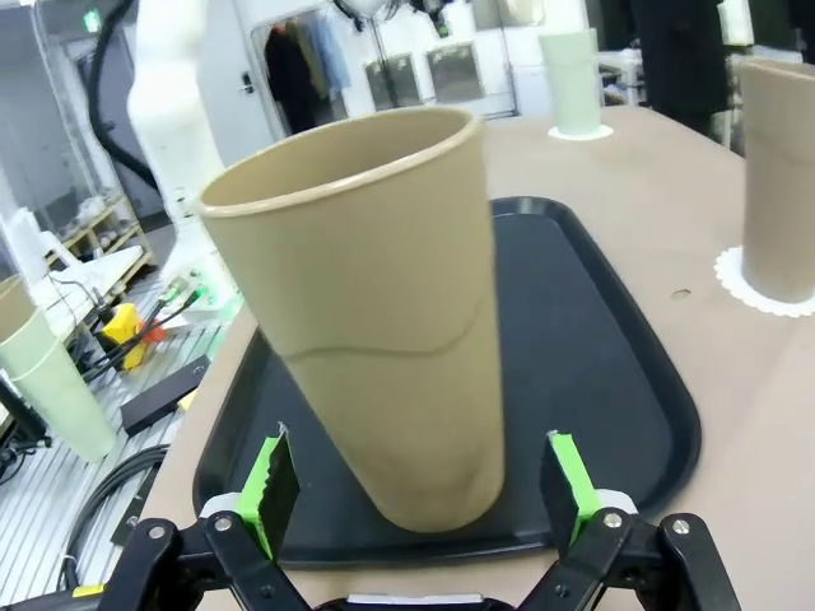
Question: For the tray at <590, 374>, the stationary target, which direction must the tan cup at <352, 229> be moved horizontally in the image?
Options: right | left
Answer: right

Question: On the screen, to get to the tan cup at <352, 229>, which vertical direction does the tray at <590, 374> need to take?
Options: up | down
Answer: up

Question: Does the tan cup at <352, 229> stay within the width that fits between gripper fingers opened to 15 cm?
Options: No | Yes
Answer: Yes

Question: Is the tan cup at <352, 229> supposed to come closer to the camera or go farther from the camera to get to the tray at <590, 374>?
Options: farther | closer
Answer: farther

